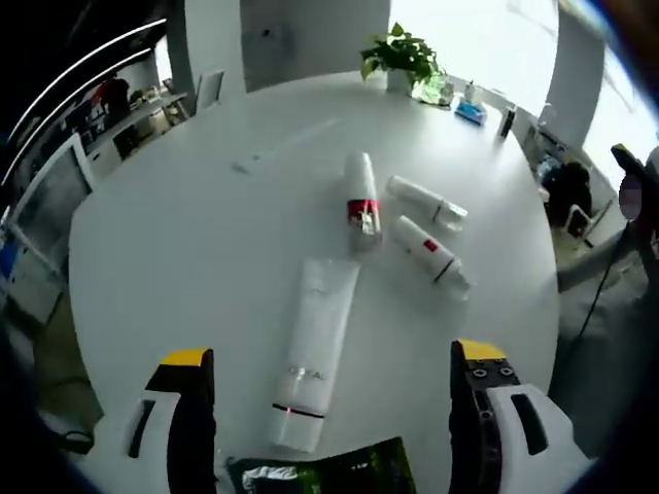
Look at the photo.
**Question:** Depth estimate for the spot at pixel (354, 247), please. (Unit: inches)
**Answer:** Maybe 9.7 inches.

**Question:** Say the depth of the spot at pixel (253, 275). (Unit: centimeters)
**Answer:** It's about 22.2 centimeters away.

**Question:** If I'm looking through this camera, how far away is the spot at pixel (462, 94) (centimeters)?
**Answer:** It's 112.8 centimeters away.

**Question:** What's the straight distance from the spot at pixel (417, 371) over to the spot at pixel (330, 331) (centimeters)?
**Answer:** Roughly 8.9 centimeters in a straight line.

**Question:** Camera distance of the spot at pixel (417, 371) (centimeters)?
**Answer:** The spot at pixel (417, 371) sits about 16.4 centimeters away.

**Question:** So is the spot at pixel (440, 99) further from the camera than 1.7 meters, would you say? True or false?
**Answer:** False.

